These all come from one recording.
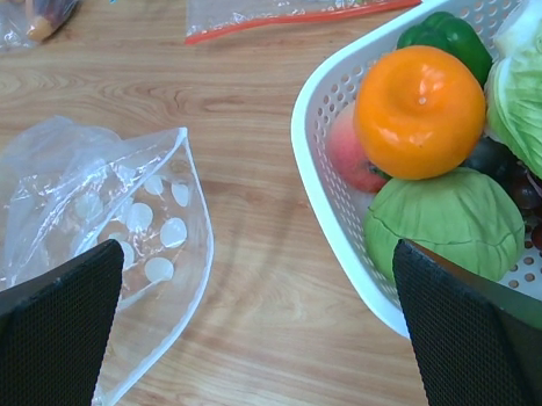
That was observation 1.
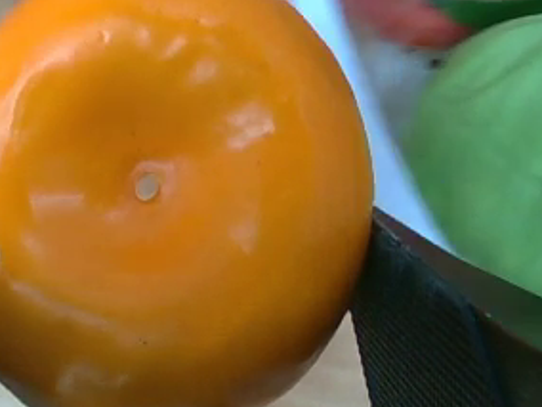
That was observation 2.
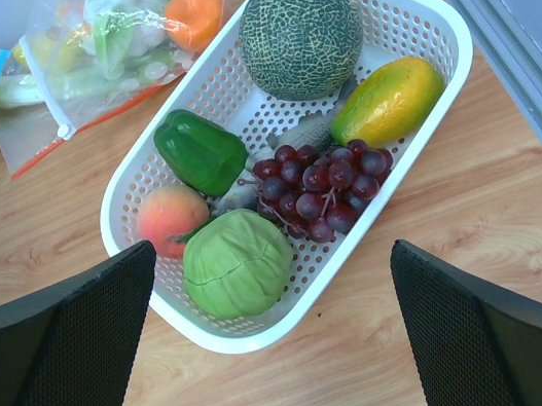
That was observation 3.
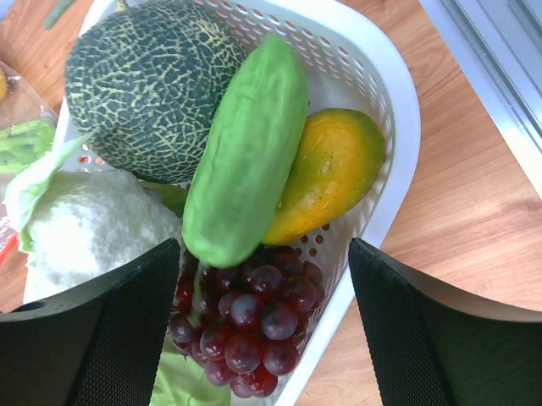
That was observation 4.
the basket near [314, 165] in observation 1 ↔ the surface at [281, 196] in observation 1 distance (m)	0.102
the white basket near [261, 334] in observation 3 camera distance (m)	0.299
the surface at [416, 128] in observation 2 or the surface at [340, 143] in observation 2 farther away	surface at [416, 128] in observation 2
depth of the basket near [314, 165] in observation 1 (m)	0.324
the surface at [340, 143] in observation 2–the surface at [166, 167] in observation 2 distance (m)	0.029
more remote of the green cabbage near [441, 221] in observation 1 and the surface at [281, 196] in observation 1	surface at [281, 196] in observation 1
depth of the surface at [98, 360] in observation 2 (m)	0.113
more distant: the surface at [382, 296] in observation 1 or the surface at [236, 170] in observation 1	surface at [236, 170] in observation 1
